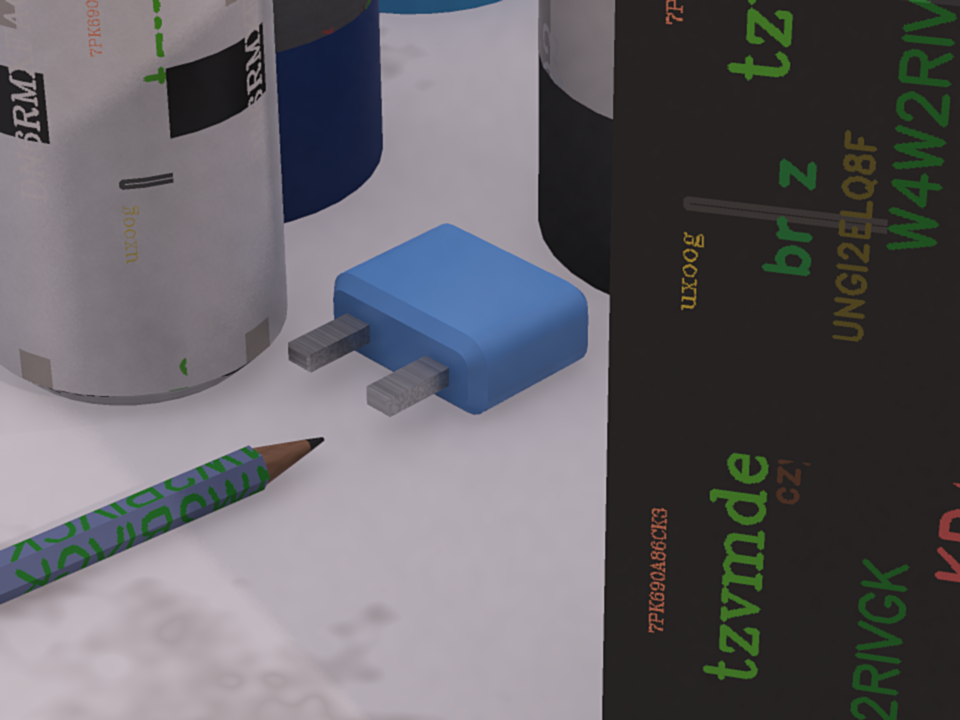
Which of the plug at (450, 323) and pixel (737, 180) is at the greater distance from the camera? -> the plug at (450, 323)
Which has more distance from the camera: pixel (299, 188) or pixel (750, 226)? -> pixel (299, 188)
I'd like the distance from the camera to pixel (945, 429). No need to be exact. Write numbers in words. -> thirty-seven centimetres
Need depth of pixel (822, 303) from the camera. No need to be exact. Write numbers in words. -> thirty-six centimetres
What's the distance to pixel (869, 454) from the camera position? No need to be exact. Write numbers in words. -> thirty-seven centimetres
Compute the norm of the vector from pixel (737, 180) to the plug at (450, 323). No need to be exact. Write numbers in words. -> twenty centimetres
Depth of pixel (841, 627) from the viewer? No need to be exact. Write numbers in words. -> thirty-nine centimetres
